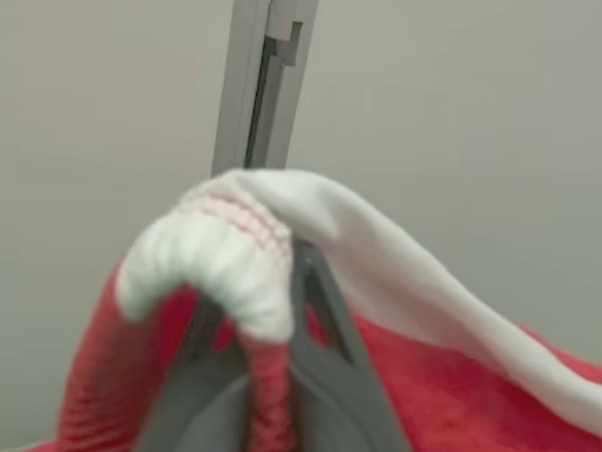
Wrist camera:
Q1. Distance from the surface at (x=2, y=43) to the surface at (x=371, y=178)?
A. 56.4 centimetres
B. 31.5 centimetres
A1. B

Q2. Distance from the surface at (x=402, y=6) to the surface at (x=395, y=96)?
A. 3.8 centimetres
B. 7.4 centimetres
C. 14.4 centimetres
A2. B

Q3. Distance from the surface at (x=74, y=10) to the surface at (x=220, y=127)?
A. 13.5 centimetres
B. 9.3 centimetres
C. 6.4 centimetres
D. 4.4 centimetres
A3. A

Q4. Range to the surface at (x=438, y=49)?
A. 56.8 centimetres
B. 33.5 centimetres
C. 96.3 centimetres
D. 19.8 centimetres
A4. A

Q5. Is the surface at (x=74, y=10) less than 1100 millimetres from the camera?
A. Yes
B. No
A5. A

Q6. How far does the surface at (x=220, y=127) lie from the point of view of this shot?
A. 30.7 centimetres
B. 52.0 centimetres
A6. B

